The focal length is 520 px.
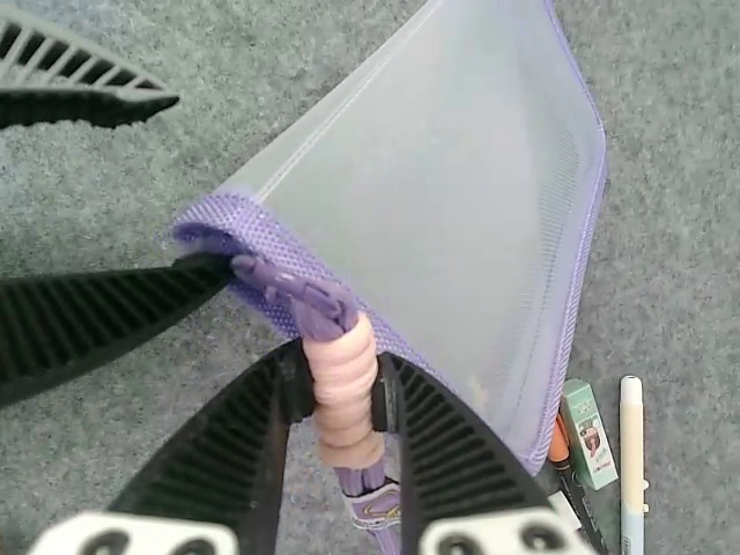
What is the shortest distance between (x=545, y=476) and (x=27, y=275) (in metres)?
0.28

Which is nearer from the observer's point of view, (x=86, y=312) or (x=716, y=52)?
(x=86, y=312)

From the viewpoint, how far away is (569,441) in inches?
11.46

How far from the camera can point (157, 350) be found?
0.25m

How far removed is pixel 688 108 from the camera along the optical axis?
0.29 m

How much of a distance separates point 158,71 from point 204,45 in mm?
24

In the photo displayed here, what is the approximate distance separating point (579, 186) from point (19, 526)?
12.90 inches

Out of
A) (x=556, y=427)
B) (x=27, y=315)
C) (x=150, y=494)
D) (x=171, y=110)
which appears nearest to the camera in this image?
(x=150, y=494)

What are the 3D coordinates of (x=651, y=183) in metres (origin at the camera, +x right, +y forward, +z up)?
(0.150, 0.289, 0.053)

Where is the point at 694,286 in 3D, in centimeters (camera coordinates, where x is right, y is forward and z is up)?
(17.8, 29.7, -0.4)

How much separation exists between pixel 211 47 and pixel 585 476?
11.60 inches

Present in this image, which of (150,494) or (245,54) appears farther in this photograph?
(245,54)

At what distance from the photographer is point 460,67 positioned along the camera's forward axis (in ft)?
0.83

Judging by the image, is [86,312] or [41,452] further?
[41,452]

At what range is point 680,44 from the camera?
28.7 centimetres

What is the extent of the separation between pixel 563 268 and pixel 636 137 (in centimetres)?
9.2

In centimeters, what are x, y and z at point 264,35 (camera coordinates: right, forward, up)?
(-5.6, 25.2, 11.7)

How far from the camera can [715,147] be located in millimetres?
294

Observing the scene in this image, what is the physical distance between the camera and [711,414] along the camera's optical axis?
0.30m

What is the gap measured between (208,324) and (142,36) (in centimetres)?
13.8

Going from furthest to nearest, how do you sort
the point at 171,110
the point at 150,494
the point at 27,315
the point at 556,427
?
the point at 556,427, the point at 171,110, the point at 27,315, the point at 150,494

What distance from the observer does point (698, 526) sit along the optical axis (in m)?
0.31

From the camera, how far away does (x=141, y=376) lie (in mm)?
253
